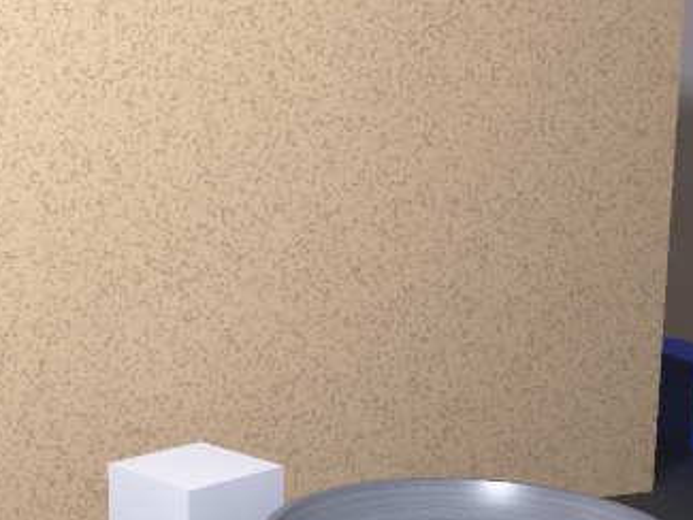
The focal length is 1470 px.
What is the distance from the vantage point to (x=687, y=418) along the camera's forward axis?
68.2 centimetres

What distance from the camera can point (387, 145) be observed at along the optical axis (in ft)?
1.793

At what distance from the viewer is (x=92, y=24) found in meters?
0.499

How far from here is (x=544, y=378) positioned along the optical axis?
0.586 meters

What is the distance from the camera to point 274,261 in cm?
53.6

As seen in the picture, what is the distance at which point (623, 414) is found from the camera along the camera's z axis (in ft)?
1.974
